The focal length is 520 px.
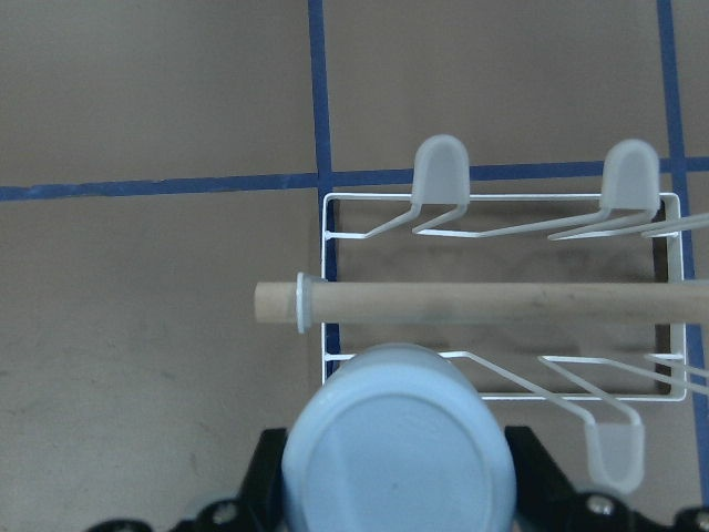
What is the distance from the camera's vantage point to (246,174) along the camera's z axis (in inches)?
13.58

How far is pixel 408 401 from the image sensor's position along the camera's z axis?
13.1cm

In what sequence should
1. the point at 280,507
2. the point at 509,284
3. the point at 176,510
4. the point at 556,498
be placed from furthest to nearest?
1. the point at 176,510
2. the point at 509,284
3. the point at 280,507
4. the point at 556,498

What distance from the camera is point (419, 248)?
1.119 feet

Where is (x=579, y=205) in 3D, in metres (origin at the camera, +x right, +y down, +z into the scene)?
(0.148, -0.040, 0.342)

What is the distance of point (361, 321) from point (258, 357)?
18.7 cm

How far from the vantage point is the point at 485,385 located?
0.336m

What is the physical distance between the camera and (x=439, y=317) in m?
0.167

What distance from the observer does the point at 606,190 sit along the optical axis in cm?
18.5

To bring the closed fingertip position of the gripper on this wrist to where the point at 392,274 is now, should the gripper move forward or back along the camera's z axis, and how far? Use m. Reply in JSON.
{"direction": "forward", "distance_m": 0.180}

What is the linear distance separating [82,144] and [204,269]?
0.390 ft

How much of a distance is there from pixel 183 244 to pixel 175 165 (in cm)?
5.3

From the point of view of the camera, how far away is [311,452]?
0.130 meters

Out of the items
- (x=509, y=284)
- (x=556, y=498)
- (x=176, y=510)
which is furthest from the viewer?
(x=176, y=510)

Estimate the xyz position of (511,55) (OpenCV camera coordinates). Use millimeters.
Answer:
(104, -142, 348)

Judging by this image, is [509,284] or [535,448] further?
[509,284]

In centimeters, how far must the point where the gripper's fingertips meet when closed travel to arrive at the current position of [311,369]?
18.3

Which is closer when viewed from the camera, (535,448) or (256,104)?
(535,448)

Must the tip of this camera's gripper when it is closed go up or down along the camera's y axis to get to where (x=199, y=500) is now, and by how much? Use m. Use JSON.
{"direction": "down", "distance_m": 0.093}

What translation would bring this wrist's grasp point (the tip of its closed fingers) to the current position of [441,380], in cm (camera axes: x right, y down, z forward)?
(1.0, -2.8, -2.7)

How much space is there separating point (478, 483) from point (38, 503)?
329mm

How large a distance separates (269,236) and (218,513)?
0.248m

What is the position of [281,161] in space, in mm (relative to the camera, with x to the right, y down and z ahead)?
(-50, -70, 345)

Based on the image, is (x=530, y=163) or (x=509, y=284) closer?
(x=509, y=284)

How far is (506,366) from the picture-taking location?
1.104 ft

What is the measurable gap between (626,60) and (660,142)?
6.0 centimetres

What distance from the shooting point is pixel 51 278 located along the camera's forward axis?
341 mm
